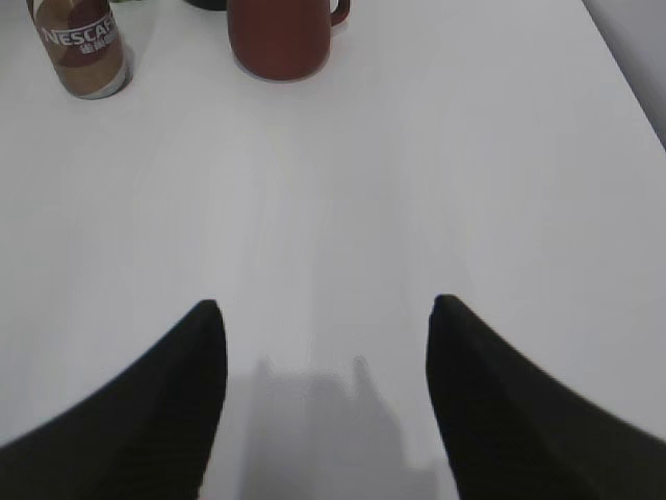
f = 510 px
Prompt: After a horizontal mirror of the image, is the coffee bottle at [77, 30] found to the right or left of the brown mug?
Response: right

Prompt: Seen from the camera, does reaching the brown mug from its left put the hand between the coffee bottle at [77, 30] and the brown mug?
Response: yes

